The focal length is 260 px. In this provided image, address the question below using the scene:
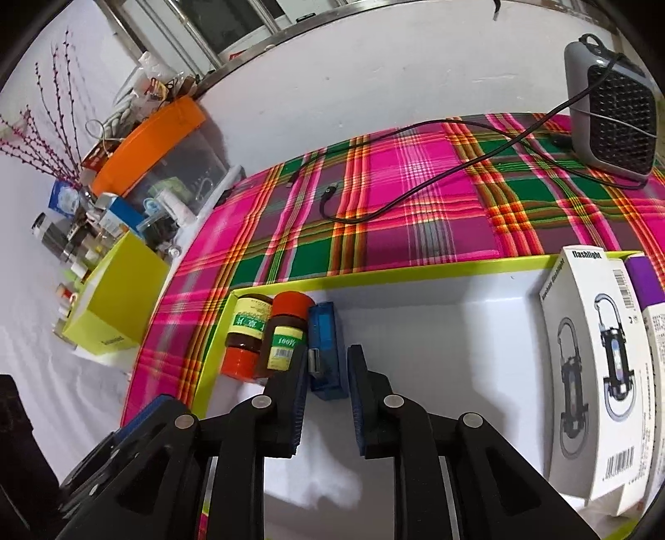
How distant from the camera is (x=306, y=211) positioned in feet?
0.863

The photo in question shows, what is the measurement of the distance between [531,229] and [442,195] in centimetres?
8.1

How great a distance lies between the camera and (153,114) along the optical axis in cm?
28.4

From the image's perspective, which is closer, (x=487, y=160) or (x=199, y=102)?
(x=487, y=160)

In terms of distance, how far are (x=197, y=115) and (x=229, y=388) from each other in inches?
20.00

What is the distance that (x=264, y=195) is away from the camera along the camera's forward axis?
340 millimetres

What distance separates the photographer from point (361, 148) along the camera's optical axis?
0.977 ft

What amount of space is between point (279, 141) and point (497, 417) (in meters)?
0.593

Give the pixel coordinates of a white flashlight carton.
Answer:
[594, 374]

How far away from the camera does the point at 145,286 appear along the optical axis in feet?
1.004

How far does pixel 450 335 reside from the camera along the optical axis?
0.415 feet

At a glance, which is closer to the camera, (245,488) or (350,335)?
(245,488)

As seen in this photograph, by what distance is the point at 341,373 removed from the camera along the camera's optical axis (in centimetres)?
12.6

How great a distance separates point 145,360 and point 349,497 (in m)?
0.280

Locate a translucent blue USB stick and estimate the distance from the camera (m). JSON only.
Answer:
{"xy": [326, 349], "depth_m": 0.132}

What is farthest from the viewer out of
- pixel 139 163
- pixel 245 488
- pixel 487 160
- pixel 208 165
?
pixel 208 165

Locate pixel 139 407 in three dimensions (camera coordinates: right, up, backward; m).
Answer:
(-0.220, -0.139, -0.208)

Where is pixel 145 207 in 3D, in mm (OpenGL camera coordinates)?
(-399, 169, -428)

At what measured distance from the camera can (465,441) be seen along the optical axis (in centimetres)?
5.7
